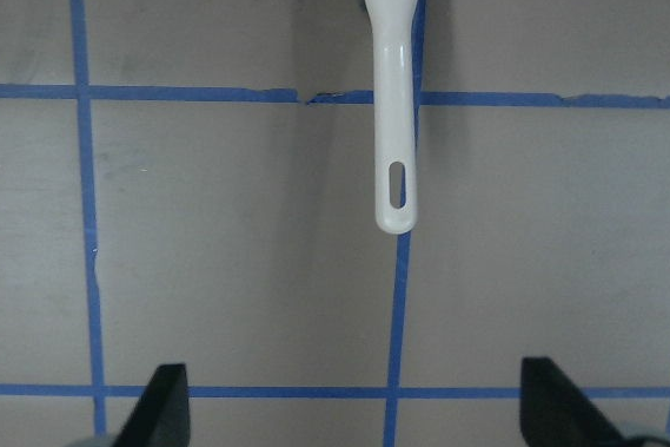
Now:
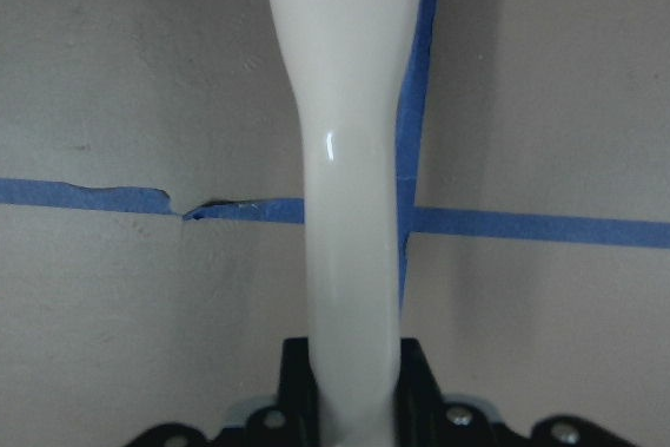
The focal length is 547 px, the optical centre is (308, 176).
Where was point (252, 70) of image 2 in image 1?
[340, 26]
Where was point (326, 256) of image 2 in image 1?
[393, 82]
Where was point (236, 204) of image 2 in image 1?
[331, 94]
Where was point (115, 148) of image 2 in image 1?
[272, 68]
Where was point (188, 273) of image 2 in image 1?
[306, 134]
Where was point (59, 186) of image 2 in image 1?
[241, 90]
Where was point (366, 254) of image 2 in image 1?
[409, 80]
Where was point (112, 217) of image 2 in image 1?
[268, 105]
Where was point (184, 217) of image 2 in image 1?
[305, 103]
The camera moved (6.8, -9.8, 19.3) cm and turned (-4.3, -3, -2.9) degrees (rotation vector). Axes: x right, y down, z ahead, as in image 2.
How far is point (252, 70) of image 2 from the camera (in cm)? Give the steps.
Same point in image 1: (340, 26)
Lens distortion: small
Without the rotation = (340, 26) rotated by (4.3, 3, 2.9) degrees = (379, -17)
Parallax in x = 379 - 252 = 127 px
Pixels from centre = 379 - 308 = 71 px
Depth = (focal length * move right - pixels from centre * move ahead) / parallax = (547 * 6.8 - 71 * 19.3) / 127 = (3719.6 - 1370.3) / 127 = 2349.3 / 127 = 18.5 cm
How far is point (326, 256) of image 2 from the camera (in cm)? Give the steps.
Same point in image 1: (393, 82)
Lens distortion: small
Without the rotation = (393, 82) rotated by (4.3, 3, 2.9) degrees = (430, 43)
Parallax in y = 43 - 256 = -213 px
Pixels from centre = 43 - 176 = -133 px
Depth = (focal length * move down - pixels from centre * move ahead) / parallax = (547 * (-9.8) - (-133) * 19.3) / (-213) = (-5360.6 - (-2566.9)) / (-213) = -2793.7 / (-213) = 13.1 cm
